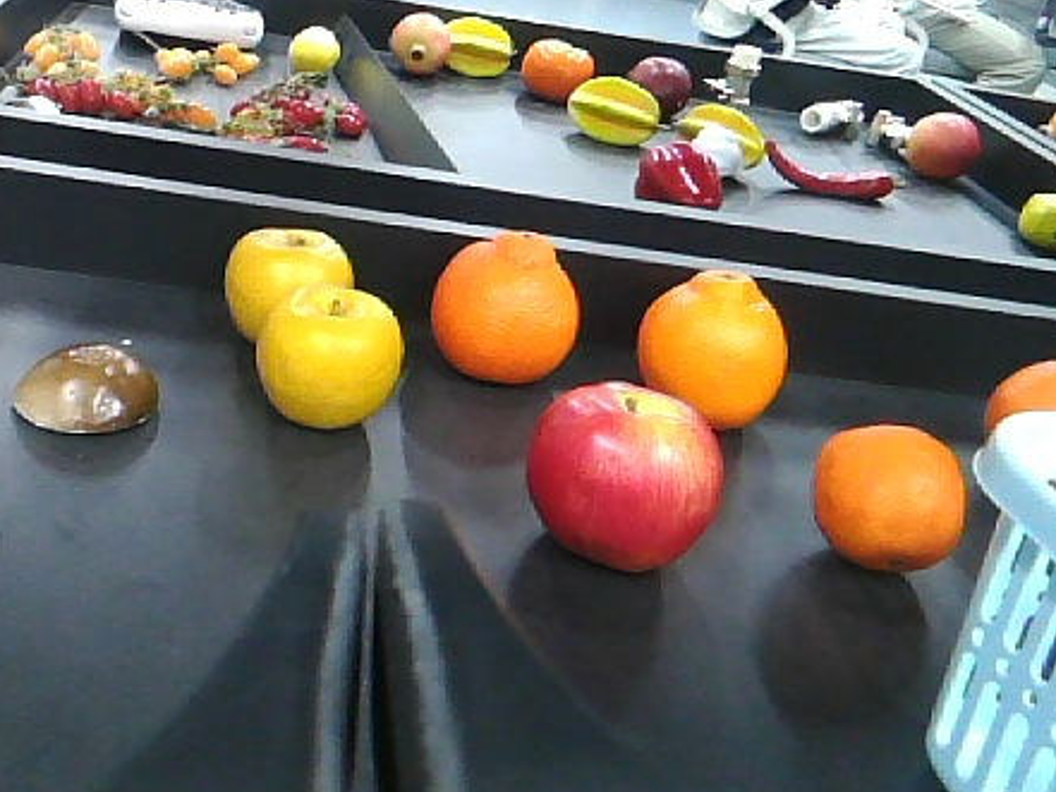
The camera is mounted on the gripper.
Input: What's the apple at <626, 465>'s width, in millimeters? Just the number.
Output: 95
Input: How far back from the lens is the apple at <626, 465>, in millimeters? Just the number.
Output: 567
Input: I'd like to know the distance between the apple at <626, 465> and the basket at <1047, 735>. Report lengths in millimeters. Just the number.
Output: 197
